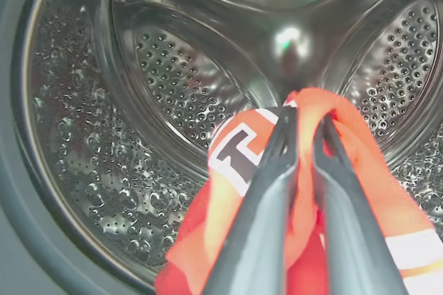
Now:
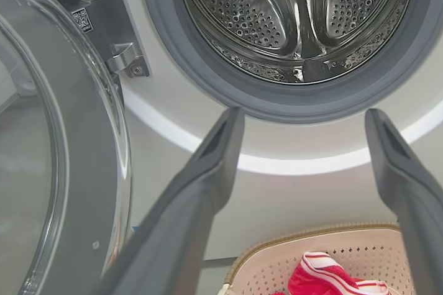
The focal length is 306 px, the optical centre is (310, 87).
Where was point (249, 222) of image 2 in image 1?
out of view
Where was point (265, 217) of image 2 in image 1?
out of view
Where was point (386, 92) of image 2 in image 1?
out of view
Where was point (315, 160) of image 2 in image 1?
out of view
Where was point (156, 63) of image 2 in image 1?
out of view
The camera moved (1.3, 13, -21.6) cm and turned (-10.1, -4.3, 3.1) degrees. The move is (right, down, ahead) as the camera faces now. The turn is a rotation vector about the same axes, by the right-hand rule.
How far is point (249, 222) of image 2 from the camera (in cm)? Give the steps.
In image 1: out of view, so can't triangulate
Depth by eye ≈ 46.1 cm
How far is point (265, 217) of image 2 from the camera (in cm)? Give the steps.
In image 1: out of view, so can't triangulate
Depth by eye ≈ 45.7 cm
